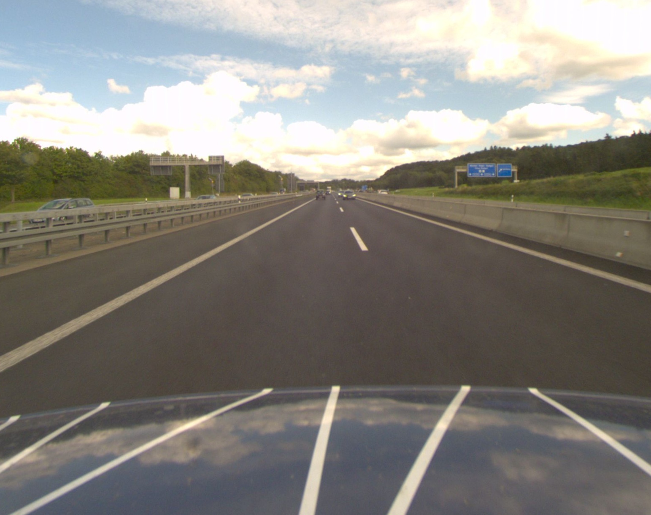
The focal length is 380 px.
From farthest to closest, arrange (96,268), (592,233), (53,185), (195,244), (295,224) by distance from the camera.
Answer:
(53,185) > (295,224) > (195,244) > (96,268) > (592,233)

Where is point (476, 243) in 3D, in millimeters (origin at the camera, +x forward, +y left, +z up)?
(10841, -4290, 418)

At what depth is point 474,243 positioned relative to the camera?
10.9 m

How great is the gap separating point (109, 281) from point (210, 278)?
6.53 feet

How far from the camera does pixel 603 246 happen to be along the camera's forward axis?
25.2 feet

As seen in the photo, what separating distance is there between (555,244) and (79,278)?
1077 cm

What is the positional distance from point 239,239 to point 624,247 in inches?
418

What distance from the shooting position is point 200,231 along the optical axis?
53.8ft

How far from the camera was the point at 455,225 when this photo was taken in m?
15.6

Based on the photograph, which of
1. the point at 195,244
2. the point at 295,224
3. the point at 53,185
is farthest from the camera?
the point at 53,185

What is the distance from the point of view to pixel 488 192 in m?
60.5

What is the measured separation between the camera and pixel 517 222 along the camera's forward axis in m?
11.2

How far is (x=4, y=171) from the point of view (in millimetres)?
42530

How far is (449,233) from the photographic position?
13.2m

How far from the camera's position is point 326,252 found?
33.8ft

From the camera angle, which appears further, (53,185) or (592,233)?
(53,185)

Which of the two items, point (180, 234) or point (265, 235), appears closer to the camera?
point (265, 235)

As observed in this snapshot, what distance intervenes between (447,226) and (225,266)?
9873 millimetres

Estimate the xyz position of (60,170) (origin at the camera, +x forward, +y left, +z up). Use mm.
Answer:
(70206, 48498, 16070)

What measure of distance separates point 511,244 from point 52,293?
10516mm

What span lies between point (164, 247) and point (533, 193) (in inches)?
1841

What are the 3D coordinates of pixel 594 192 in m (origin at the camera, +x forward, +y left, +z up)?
(35.29, -25.60, 6.19)

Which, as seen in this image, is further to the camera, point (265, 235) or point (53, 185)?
point (53, 185)
